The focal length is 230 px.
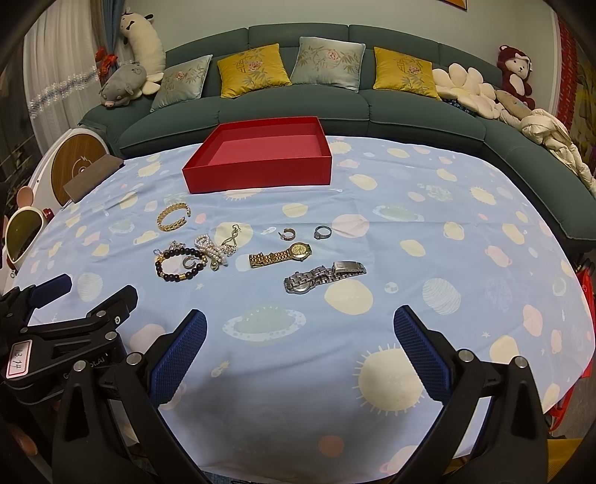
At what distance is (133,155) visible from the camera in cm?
103.7

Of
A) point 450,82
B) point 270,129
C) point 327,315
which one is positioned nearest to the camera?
point 327,315

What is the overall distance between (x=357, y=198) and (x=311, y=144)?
221mm

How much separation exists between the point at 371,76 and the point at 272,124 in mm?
1092

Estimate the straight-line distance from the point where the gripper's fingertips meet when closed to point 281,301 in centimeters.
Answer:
9.1

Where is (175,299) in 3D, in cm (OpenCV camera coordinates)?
(-13.4, 6.3, 21.8)

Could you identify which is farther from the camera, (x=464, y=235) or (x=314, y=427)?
(x=464, y=235)

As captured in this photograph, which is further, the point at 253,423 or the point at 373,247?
the point at 373,247

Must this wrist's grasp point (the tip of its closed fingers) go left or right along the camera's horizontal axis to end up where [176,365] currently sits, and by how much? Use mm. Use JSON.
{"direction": "left", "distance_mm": 50}

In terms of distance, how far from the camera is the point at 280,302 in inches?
8.45

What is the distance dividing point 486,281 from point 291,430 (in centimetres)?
26.7

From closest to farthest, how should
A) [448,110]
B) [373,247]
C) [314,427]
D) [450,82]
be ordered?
[314,427], [373,247], [448,110], [450,82]

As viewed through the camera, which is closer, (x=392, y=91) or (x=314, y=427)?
(x=314, y=427)

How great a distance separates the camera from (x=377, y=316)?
0.20 metres

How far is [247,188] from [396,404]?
0.35 meters

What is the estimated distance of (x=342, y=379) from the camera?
0.520 ft

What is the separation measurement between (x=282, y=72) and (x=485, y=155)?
1.25 m

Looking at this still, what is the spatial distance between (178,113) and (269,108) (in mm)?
522

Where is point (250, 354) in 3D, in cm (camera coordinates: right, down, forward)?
(-4.1, 9.7, 17.7)

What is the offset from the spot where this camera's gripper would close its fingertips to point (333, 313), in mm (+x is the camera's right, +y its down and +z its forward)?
(31, 30, 74)

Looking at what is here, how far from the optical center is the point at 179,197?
34.9 cm

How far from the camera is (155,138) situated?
0.96 metres

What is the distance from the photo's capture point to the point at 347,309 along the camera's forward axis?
206 mm

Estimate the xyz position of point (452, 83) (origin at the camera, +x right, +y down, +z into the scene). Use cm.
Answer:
(103.5, -106.2, 99.1)

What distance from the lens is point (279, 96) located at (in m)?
0.95

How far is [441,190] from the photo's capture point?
1.122ft

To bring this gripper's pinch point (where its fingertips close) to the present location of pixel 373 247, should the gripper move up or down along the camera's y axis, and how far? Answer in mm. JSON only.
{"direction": "up", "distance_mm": 30}
